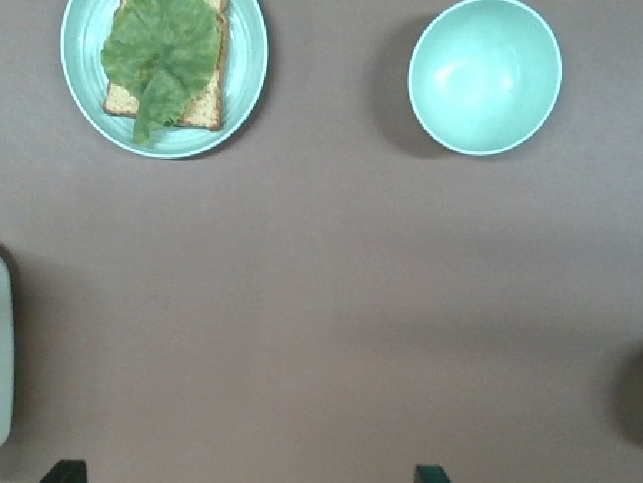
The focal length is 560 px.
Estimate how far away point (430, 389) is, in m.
0.611
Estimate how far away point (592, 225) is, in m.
0.566
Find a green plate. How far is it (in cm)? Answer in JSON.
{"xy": [92, 5], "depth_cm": 52.9}
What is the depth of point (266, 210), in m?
0.577
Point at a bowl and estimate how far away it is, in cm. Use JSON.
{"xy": [486, 59], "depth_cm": 52.4}
